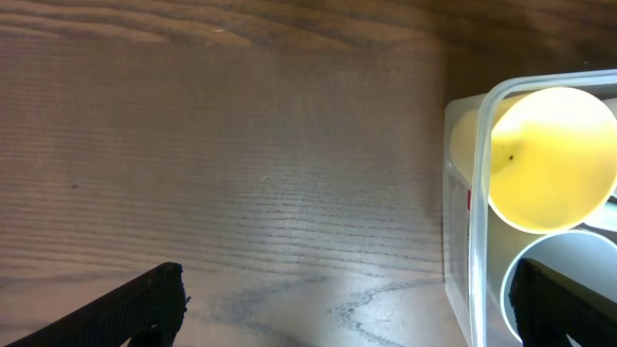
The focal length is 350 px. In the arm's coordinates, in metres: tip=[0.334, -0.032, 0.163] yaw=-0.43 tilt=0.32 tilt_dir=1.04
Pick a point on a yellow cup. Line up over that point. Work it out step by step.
Yellow cup: pixel (556, 157)
Spot straight below the gripper: (332, 169)
Offset right in the picture ≈ 0.138 m
Offset up in the picture ≈ 0.020 m
Picture right, in the arm's axes = (cos(yaw), sin(yaw)) = (cos(-0.43), sin(-0.43)) = (0.909, -0.417)
Picture up, in the arm's axes = (-sin(yaw), cos(yaw)) = (0.417, 0.909)
Move = offset right * picture right + offset up * picture up = 0.138 * (0.909, -0.417) + 0.020 * (0.417, 0.909) = (0.134, -0.039) m
Goal = tip + move = (0.334, -0.032) + (0.134, -0.039) = (0.468, -0.071) m
Distance to move = sqrt(0.134^2 + (-0.039)^2) = 0.140 m
Lined up before moving (within 0.02 m)? 0.140 >= 0.02, so no
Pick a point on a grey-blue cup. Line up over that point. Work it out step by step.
Grey-blue cup: pixel (587, 258)
Spot straight below the gripper: (332, 169)
Offset right in the picture ≈ 0.161 m
Offset up in the picture ≈ -0.044 m
Picture right, in the arm's axes = (cos(yaw), sin(yaw)) = (cos(-0.43), sin(-0.43)) = (0.909, -0.417)
Picture up, in the arm's axes = (-sin(yaw), cos(yaw)) = (0.417, 0.909)
Move = offset right * picture right + offset up * picture up = 0.161 * (0.909, -0.417) + (-0.044) * (0.417, 0.909) = (0.128, -0.107) m
Goal = tip + move = (0.334, -0.032) + (0.128, -0.107) = (0.462, -0.139) m
Distance to move = sqrt(0.128^2 + (-0.107)^2) = 0.167 m
Lined up before moving (within 0.02 m)? 0.167 >= 0.02, so no
